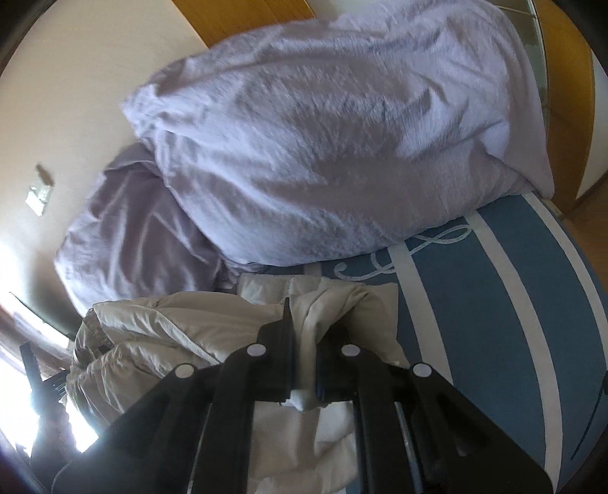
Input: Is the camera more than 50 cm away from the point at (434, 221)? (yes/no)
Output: no
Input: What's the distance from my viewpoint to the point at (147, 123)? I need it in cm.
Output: 20.7 cm
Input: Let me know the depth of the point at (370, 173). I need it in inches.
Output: 9.7 in
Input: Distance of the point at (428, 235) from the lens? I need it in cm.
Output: 29.9 cm
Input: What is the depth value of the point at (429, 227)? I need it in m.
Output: 0.272 m
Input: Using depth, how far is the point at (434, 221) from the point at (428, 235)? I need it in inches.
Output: 1.5 in
